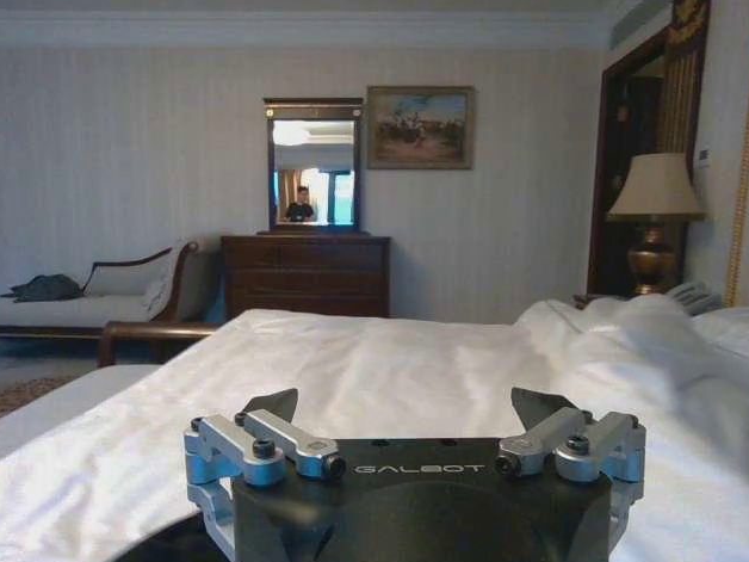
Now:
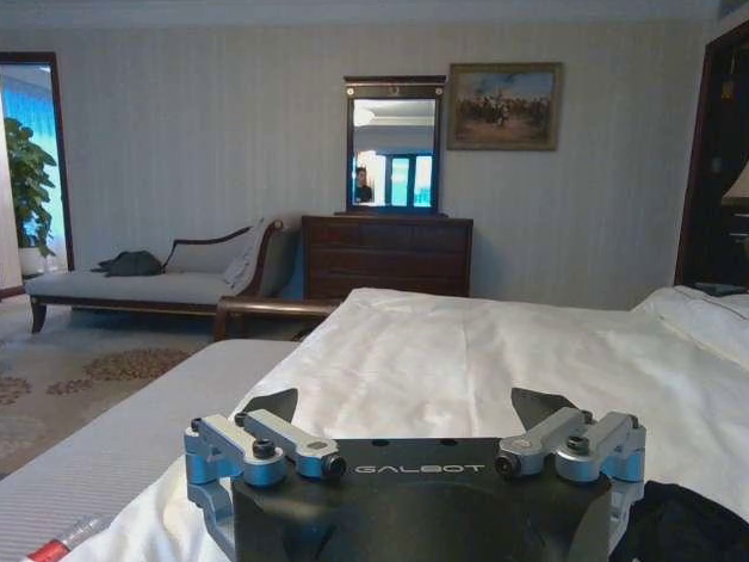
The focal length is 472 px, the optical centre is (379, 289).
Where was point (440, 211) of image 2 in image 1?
[362, 229]
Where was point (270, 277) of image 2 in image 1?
[188, 299]
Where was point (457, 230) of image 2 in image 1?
[375, 248]
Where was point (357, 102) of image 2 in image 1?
[276, 122]
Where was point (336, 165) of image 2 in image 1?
[259, 185]
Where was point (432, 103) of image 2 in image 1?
[351, 124]
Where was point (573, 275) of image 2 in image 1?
[493, 288]
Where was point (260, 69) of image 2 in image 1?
[179, 91]
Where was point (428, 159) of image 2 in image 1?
[349, 178]
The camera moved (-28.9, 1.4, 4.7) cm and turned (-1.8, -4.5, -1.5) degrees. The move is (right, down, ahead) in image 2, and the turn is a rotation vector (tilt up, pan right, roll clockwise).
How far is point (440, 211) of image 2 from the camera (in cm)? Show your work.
In image 1: (362, 229)
Lens distortion: small
With the camera's turn undone = (362, 229) rotated by (1.8, 4.5, 1.5) degrees = (401, 214)
Disparity in x = 401 - 440 = -39 px
Pixels from centre = 401 - 379 = 22 px
Depth = (focal length · move right - pixels from centre · move ahead) / disparity = (472 · (-28.9) - 22 · 4.7) / (-39) = (-13640.8 - 103.4) / (-39) = -13744.2 / (-39) = 352.4 cm
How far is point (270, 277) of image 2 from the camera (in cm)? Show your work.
In image 1: (188, 299)
Lens distortion: small
With the camera's turn undone = (188, 299) rotated by (1.8, 4.5, 1.5) degrees = (230, 280)
Disparity in x = 230 - 270 = -40 px
Pixels from centre = 230 - 379 = -149 px
Depth = (focal length · move right - pixels from centre · move ahead) / disparity = (472 · (-28.9) - (-149) · 4.7) / (-40) = (-13640.8 - (-700.3)) / (-40) = -12940.5 / (-40) = 323.5 cm
